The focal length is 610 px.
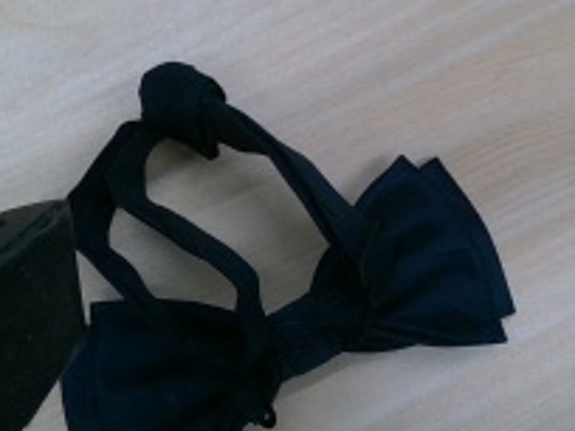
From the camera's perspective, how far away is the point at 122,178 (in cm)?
16.3

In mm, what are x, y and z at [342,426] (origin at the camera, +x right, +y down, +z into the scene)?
(15, 57, 164)

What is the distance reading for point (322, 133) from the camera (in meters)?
0.17

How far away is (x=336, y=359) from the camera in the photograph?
166 millimetres

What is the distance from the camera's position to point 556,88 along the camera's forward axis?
0.18m

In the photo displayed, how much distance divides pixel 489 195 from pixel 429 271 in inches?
1.26

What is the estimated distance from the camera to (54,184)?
167 millimetres

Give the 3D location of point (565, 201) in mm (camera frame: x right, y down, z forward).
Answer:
(83, -4, 176)

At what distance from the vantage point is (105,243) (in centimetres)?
16.3

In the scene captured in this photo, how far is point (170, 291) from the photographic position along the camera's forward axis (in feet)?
0.55

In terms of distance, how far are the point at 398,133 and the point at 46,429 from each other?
122 mm

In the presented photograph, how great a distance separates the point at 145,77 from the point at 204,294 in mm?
60

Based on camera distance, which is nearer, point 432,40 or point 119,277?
point 119,277

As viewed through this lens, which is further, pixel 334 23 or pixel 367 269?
pixel 334 23

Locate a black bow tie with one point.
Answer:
(305, 319)

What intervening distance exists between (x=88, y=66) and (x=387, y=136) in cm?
8.4

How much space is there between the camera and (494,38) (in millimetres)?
181
